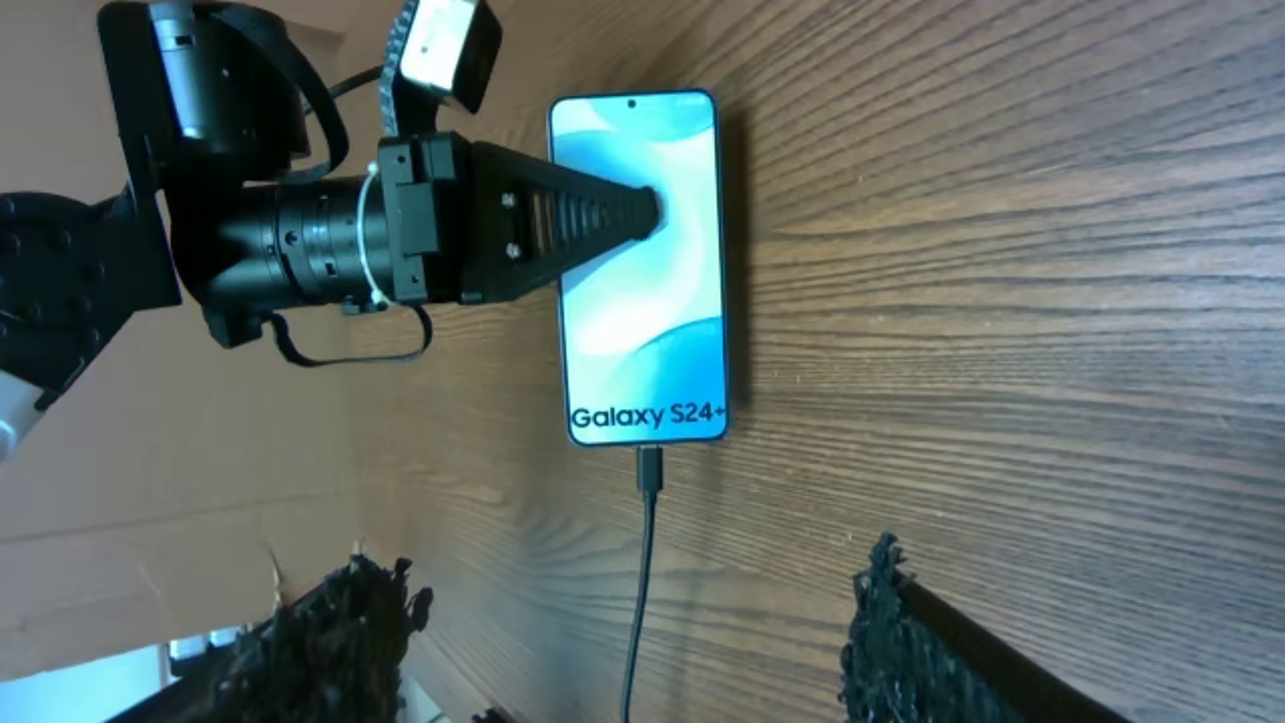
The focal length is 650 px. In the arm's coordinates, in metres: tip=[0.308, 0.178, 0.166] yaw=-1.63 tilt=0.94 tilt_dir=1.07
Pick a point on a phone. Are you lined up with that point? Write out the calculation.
Phone: pixel (639, 300)
Going straight down, the gripper lands at: (1075, 444)
Gap right in the picture ≈ -0.161 m
Gap up in the picture ≈ 0.046 m
Picture right, in the arm's axes = (cos(yaw), sin(yaw)) = (cos(-1.63), sin(-1.63)) = (-0.059, -0.998)
Picture up, in the arm's axes = (-sin(yaw), cos(yaw)) = (0.998, -0.059)
Move = gap right × picture right + gap up × picture up = -0.161 × (-0.059, -0.998) + 0.046 × (0.998, -0.059) = (0.055, 0.158) m
Goal = tip + move = (0.308, 0.178) + (0.055, 0.158) = (0.363, 0.336) m
Distance to move = √(0.055² + 0.158²) = 0.167 m
Lined up (within 0.02 m)? 0.167 ≥ 0.02, so no
